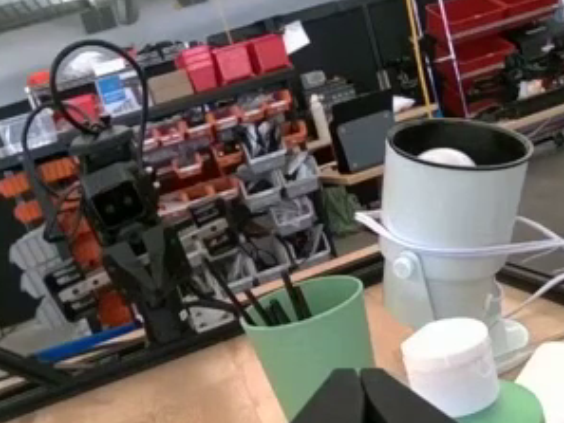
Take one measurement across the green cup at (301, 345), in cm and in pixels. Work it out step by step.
True span ≈ 7.4 cm
Edge pixels: (263, 364), (365, 315)
Span in the image = √((365 - 263)² + (364 - 315)²) = 113 px
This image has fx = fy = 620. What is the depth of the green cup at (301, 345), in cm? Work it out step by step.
Distance from the camera = focal length · true span / span in the image = 620 · 7.4 / 113 = 40.6 cm
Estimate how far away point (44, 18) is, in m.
4.621
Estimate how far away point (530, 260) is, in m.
0.654
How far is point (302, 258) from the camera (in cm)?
237.1
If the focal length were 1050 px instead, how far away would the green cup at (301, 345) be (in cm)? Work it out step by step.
Distance from the camera = focal length · true span / span in the image = 1050 · 7.4 / 113 = 68.8 cm
